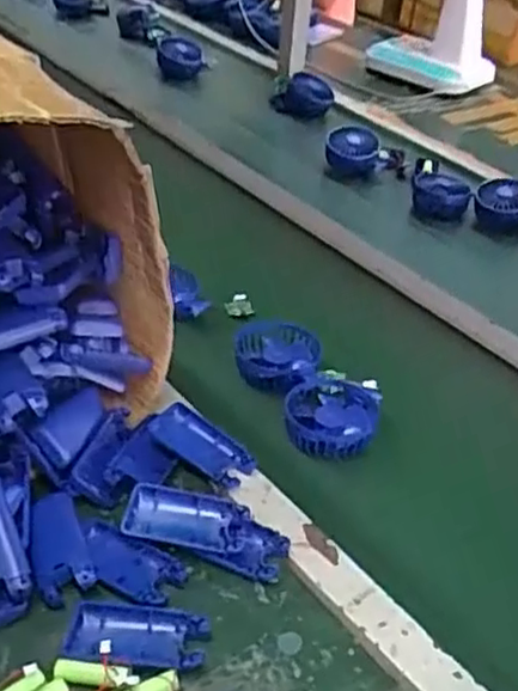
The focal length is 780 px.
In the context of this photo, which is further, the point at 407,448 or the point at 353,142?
the point at 353,142

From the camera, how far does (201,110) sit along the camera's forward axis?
1.526 metres

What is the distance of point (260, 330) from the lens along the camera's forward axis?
84.8 cm

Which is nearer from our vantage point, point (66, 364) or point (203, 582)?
point (203, 582)

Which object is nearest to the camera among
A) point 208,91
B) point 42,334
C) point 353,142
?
point 42,334

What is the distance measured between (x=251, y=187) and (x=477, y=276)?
360 millimetres

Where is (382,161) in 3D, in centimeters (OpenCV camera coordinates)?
(19.9, -29.1, 126.5)

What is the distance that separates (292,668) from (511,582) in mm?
416

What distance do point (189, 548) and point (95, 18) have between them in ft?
5.326

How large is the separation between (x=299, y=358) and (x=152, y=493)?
0.253m

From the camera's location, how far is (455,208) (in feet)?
3.784

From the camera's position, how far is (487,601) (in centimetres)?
86.3

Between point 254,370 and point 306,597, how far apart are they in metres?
0.276

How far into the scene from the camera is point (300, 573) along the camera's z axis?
599 mm

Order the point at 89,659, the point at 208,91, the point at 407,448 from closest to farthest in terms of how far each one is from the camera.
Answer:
the point at 89,659, the point at 407,448, the point at 208,91

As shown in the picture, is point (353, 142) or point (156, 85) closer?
point (353, 142)

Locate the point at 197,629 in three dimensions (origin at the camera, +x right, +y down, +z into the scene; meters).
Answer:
(-0.043, 0.204, 0.550)

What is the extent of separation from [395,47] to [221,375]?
104.4 centimetres

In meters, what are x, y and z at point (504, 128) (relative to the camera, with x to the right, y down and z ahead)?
(0.485, -0.425, 1.541)

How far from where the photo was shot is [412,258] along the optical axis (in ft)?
3.842

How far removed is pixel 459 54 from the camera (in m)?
1.646

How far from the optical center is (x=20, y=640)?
553 millimetres

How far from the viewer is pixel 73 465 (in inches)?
25.22
